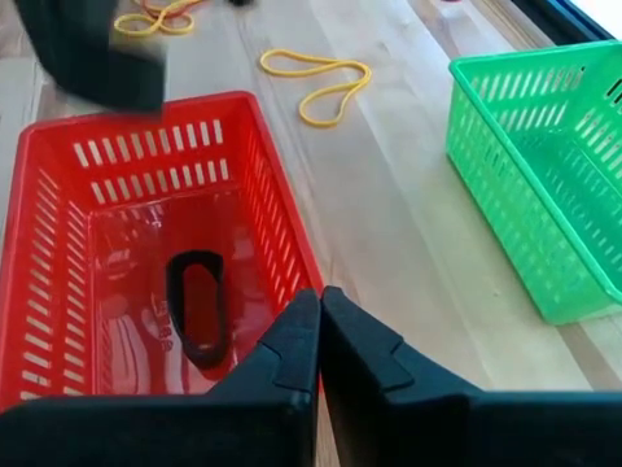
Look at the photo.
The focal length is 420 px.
Q: Checking: how far is pixel (18, 353) from my camera right now? No need to be exact.
A: about 139 millimeters
Q: Does the camera see pixel (376, 376) at a greater distance than pixel (489, 387)?
A: no
Q: What is the depth value of pixel (454, 217)? No need to be exact.
A: about 248 millimeters
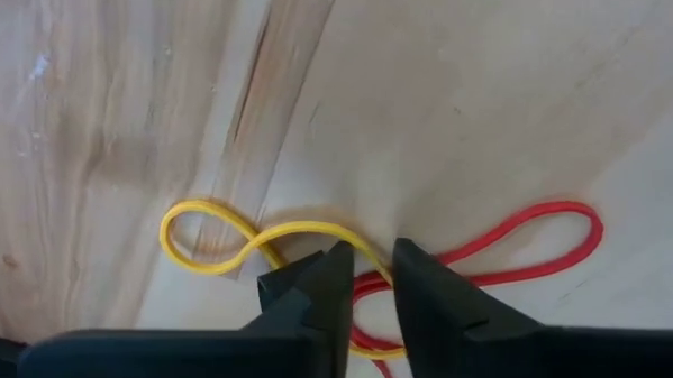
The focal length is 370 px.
Q: Checking: how far is pixel (92, 128) from my camera right now? No need to be exact.
A: about 93 millimeters
Q: Does the camera see pixel (456, 329) at a greater distance than pixel (316, 81)?
A: no
Q: What is the depth value of pixel (156, 71)? No need to be exact.
A: about 84 millimeters
